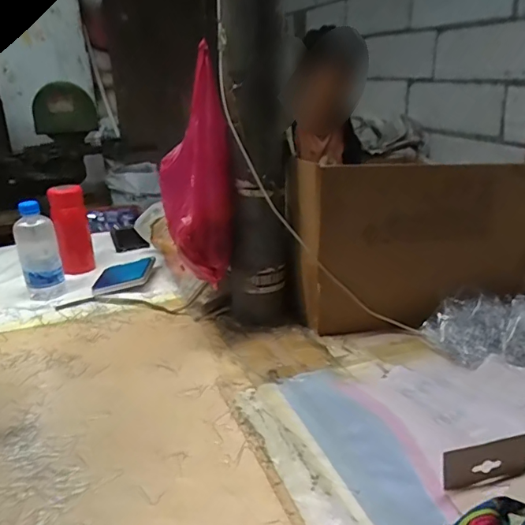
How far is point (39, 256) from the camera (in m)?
0.852
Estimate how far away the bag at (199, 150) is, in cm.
68.3
